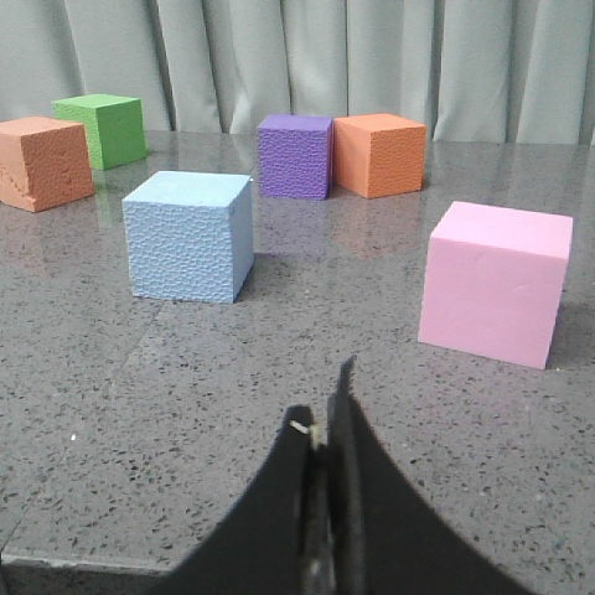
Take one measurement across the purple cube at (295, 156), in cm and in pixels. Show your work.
Physical span ≈ 6.2 cm
Edges: (258, 155), (330, 157)
Span in pixels = √((330 − 258)² + (157 − 155)²) = 72 px
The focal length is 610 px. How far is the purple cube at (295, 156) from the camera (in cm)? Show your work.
Depth = focal length × physical span ÷ span in pixels = 610 × 6.2 ÷ 72 = 52.5 cm
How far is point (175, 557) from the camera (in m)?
0.197
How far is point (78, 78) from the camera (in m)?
0.761
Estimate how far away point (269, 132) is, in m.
0.512
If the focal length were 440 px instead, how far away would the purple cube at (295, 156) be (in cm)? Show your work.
Depth = focal length × physical span ÷ span in pixels = 440 × 6.2 ÷ 72 = 37.9 cm
